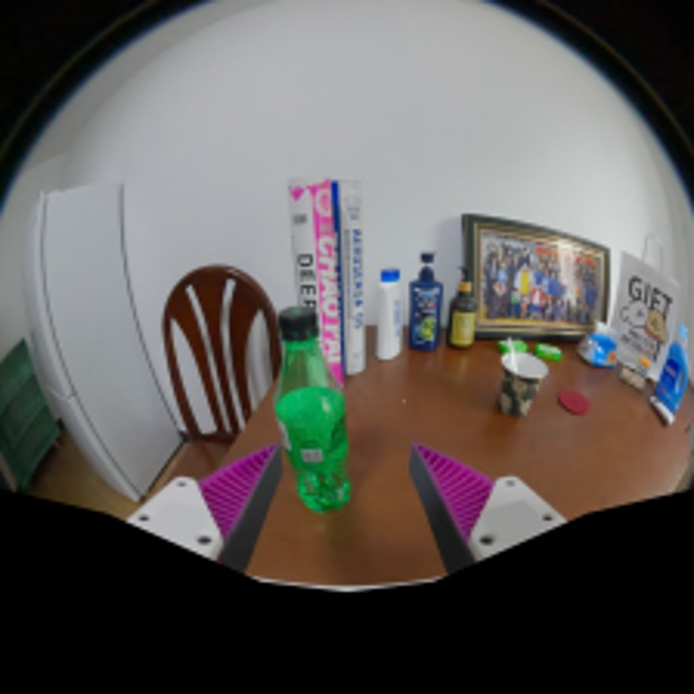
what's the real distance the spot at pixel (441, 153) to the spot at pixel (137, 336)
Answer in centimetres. Approximately 143.3cm.
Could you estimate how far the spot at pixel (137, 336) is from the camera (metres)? I'd say 1.008m.
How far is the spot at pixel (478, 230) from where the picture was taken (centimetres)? It's 63.1cm away.
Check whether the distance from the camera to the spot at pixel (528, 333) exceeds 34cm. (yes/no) Yes.
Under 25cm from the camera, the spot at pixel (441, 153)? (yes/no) No.
